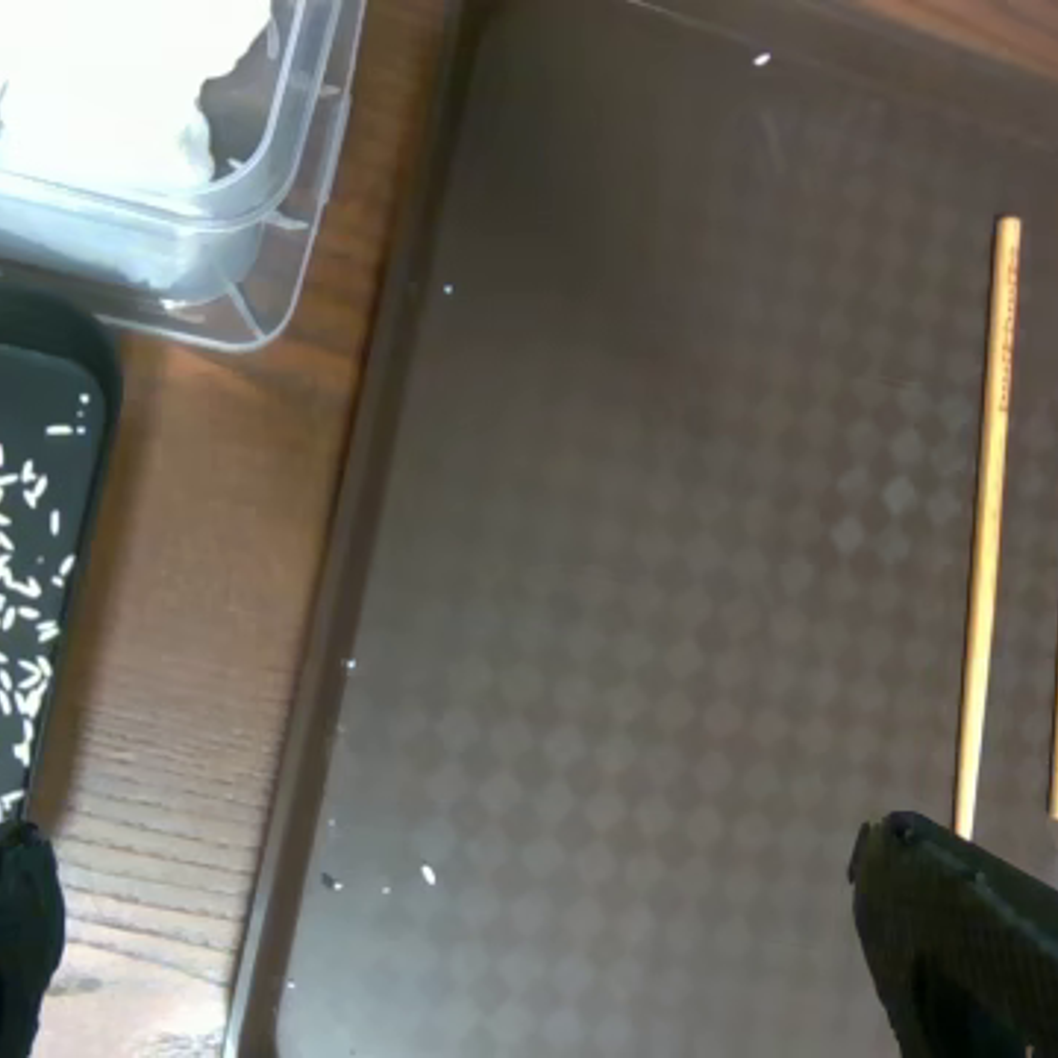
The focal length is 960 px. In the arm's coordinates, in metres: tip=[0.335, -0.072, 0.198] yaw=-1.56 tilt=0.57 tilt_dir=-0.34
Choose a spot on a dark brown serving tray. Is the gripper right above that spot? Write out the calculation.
Dark brown serving tray: at (630, 680)
Where the gripper would land: (300, 689)
Gap right in the image ≈ 0.108 m
Gap up in the image ≈ 0.003 m
Image right, in the arm's axes = (cos(yaw), sin(yaw)) = (cos(-1.56), sin(-1.56)) = (0.011, -1.000)
Image up, in the arm's axes = (-sin(yaw), cos(yaw)) = (1.000, 0.011)
Move = gap right · image right + gap up · image up = 0.108 · (0.011, -1.000) + 0.003 · (1.000, 0.011) = (0.004, -0.108) m
Target = tip + move = (0.335, -0.072) + (0.004, -0.108) = (0.339, -0.180) m
Distance to move = √(0.004² + (-0.108)²) = 0.108 m
Lined up (within 0.02 m)? 0.108 ≥ 0.02, so no
